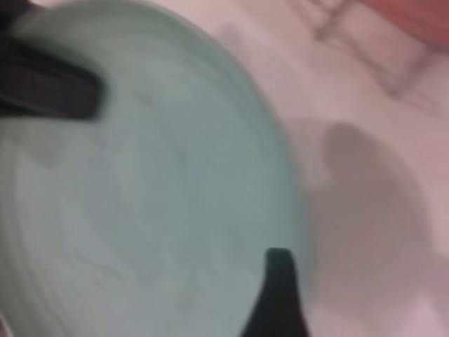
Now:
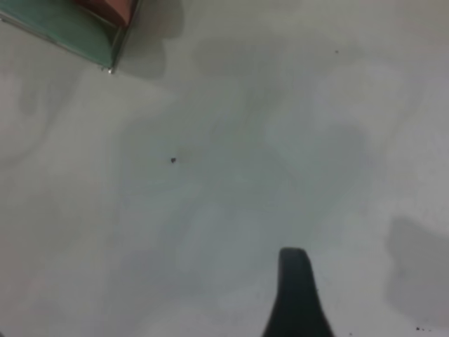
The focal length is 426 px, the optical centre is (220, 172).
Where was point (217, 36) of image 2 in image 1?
out of view
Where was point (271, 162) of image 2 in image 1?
out of view
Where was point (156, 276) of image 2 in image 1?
out of view
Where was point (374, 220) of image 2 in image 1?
out of view
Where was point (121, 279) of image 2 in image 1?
out of view
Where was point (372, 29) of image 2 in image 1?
out of view
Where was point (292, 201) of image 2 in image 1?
out of view
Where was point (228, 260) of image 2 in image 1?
out of view
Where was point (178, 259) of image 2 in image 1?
out of view
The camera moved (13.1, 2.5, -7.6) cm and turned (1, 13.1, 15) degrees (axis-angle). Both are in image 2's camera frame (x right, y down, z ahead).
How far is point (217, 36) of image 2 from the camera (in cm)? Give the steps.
Same point in image 1: out of view, so can't triangulate
Estimated depth ≈ 33.8 cm
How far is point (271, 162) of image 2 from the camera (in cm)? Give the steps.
Same point in image 1: out of view, so can't triangulate
Estimated depth ≈ 30.7 cm
